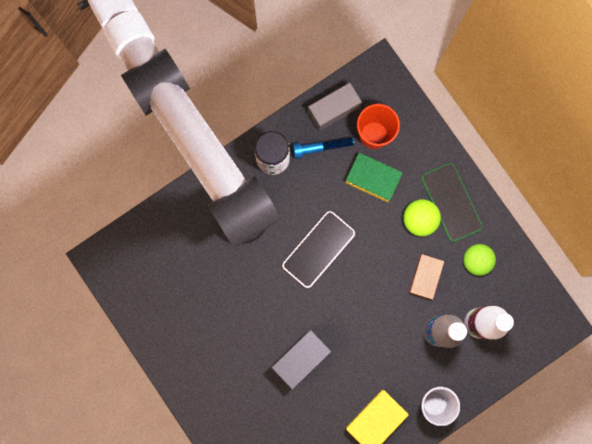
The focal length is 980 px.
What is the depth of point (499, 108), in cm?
259.6
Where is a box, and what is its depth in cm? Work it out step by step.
Position in the image: (301, 359)
Edge pixels: (282, 377), (320, 341)
Size in the image = √((320 − 282)² + (377 − 341)²) = 52 px
Real size ≈ 10.0 cm
Distance = focal length × real size / size in the image = 980 × 10.0 / 52 = 188.5 cm
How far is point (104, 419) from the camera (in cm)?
281.0
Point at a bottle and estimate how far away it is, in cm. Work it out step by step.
Position in the image: (444, 331)
Edge pixels: (444, 315), (444, 347)
Size in the image = 347 − 315 = 32 px
Real size ≈ 5.7 cm
Distance = focal length × real size / size in the image = 980 × 5.7 / 32 = 174.6 cm
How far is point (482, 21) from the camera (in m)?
2.318
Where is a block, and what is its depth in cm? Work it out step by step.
Position in the image: (334, 106)
Edge pixels: (313, 119), (356, 94)
Size in the image = √((356 − 313)² + (119 − 94)²) = 50 px
Real size ≈ 9.9 cm
Distance = focal length × real size / size in the image = 980 × 9.9 / 50 = 194.0 cm
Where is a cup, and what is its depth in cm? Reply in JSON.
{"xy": [377, 126], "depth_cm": 196.9}
